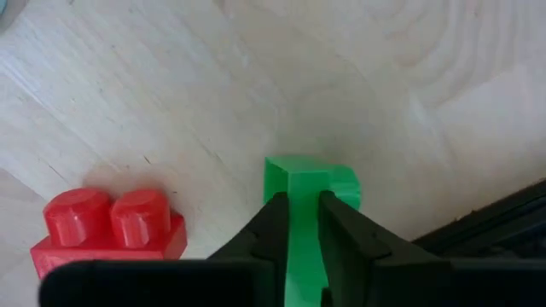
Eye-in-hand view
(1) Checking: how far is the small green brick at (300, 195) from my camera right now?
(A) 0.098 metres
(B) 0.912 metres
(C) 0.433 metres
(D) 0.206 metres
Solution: (A) 0.098 metres
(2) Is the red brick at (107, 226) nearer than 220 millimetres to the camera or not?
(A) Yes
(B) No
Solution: (A) Yes
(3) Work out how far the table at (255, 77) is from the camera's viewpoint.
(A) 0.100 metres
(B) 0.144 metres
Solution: (A) 0.100 metres
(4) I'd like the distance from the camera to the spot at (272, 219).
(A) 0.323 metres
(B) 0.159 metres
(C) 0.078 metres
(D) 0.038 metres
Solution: (C) 0.078 metres
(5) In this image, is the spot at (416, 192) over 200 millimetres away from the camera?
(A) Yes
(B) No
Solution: (B) No
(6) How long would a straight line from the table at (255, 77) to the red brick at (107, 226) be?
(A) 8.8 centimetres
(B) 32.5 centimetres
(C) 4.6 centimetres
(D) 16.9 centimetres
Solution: (A) 8.8 centimetres
